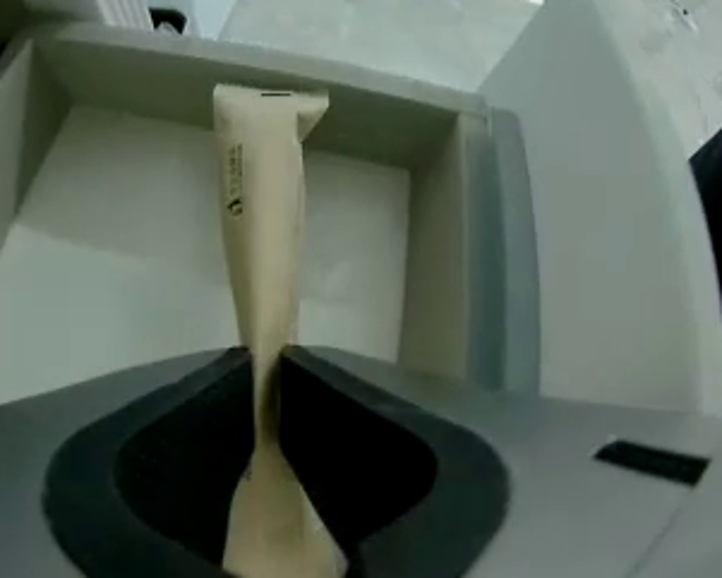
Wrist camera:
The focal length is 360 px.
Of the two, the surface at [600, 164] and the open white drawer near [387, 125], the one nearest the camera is the surface at [600, 164].
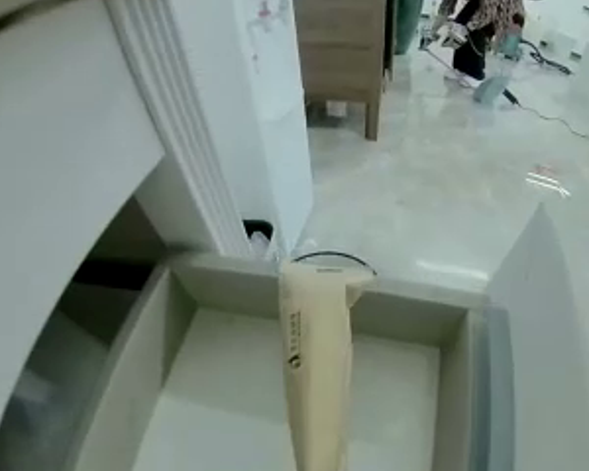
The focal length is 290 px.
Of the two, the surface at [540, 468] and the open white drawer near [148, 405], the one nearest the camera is the surface at [540, 468].
